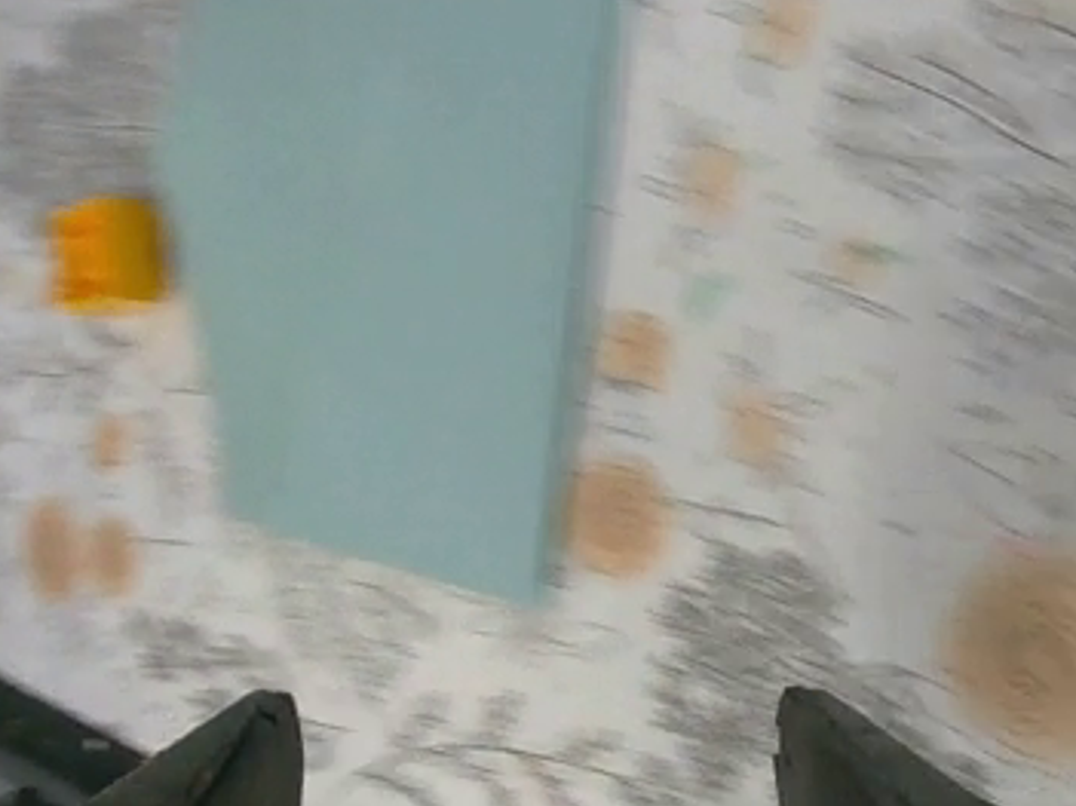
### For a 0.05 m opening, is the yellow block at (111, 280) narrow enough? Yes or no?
Yes

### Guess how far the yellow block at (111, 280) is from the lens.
Roughly 40.9 cm

